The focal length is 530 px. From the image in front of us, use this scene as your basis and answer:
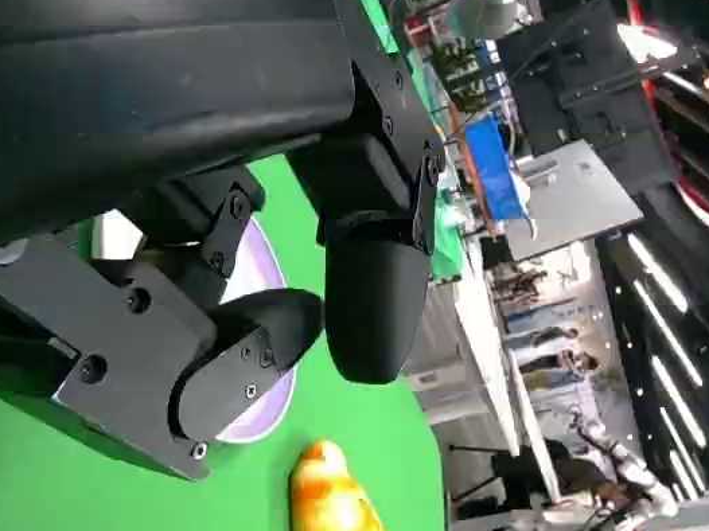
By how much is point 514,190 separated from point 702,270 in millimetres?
4634

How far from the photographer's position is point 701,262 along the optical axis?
485.7 cm

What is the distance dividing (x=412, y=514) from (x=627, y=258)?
5.31 m

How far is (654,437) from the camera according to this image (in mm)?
4930

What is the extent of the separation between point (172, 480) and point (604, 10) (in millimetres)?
2667

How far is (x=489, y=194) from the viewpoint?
118.5 cm

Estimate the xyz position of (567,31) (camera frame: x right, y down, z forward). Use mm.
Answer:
(958, -1061, 2352)

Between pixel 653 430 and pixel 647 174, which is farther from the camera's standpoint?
pixel 653 430

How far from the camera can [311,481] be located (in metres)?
0.38

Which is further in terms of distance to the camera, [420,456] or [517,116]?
[517,116]

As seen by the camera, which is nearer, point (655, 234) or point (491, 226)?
point (491, 226)

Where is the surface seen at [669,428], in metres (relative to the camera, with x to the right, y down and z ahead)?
(2.961, 1.539, 4.886)

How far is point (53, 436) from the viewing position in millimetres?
222

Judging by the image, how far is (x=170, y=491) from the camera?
10.72 inches

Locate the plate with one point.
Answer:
(257, 407)

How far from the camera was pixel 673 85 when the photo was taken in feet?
17.38

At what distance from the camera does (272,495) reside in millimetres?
356

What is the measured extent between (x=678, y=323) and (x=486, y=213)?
471.1 cm
